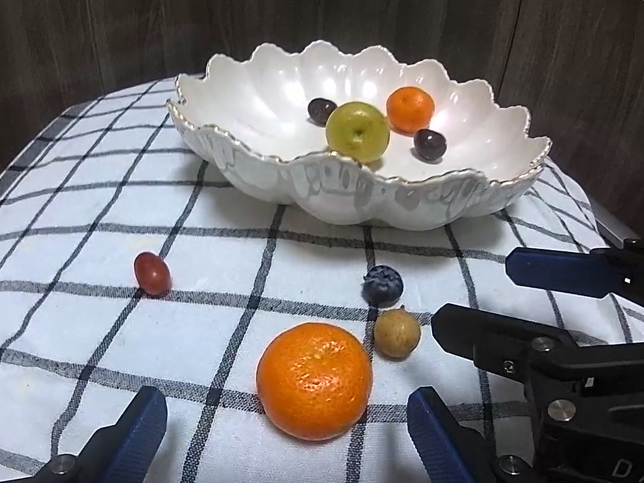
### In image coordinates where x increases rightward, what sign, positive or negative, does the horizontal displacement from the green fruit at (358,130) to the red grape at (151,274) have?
negative

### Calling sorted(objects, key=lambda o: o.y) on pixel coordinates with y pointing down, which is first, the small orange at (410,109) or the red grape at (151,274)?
the small orange

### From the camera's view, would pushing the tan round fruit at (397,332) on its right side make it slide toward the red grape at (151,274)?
yes

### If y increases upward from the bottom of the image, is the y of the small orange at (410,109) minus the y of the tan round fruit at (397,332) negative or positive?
positive

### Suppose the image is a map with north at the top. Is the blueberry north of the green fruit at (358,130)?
no

